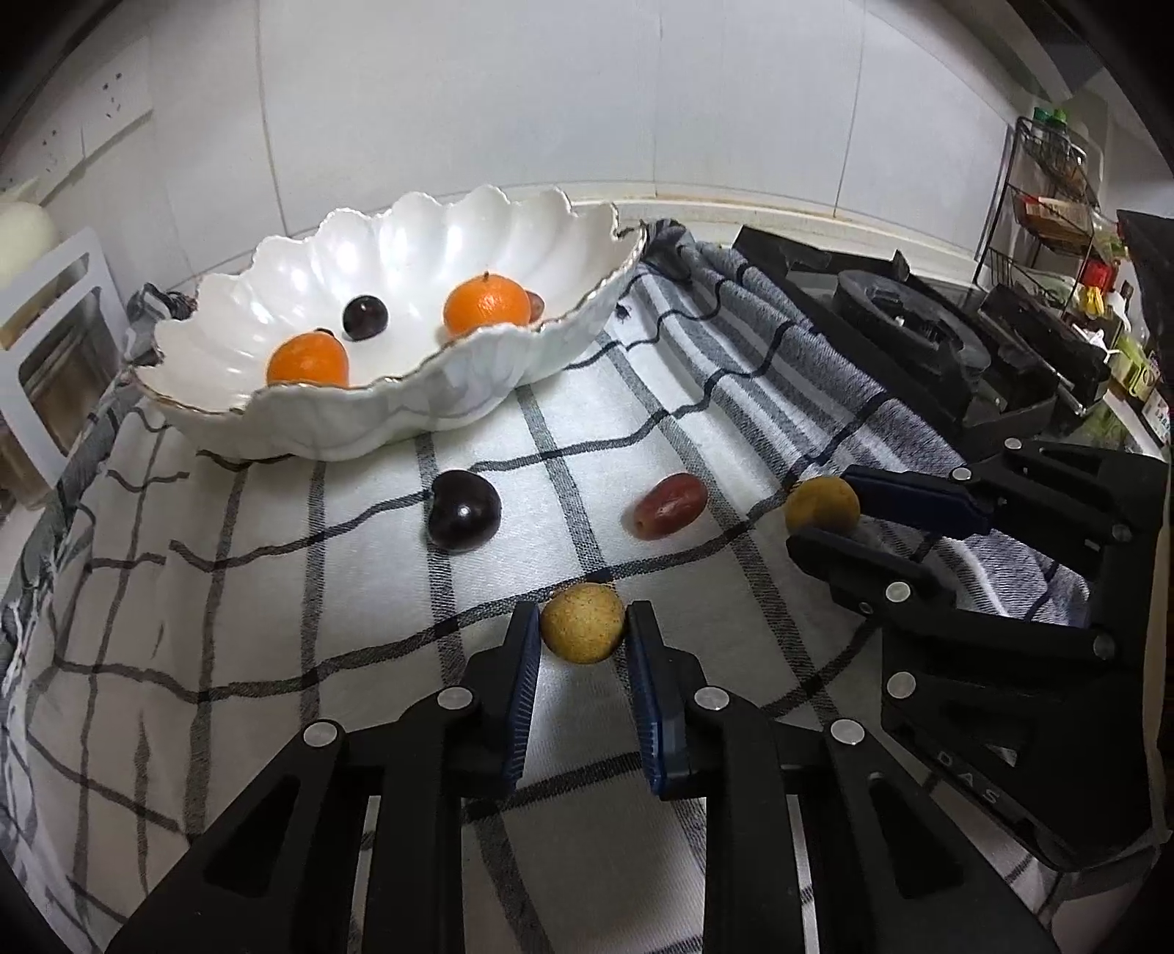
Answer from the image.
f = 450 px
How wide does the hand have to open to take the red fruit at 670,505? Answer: 0.7 inches
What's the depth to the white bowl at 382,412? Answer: 5.4 inches
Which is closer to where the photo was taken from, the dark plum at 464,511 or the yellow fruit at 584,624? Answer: the yellow fruit
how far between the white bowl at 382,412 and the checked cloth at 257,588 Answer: 3.5 inches
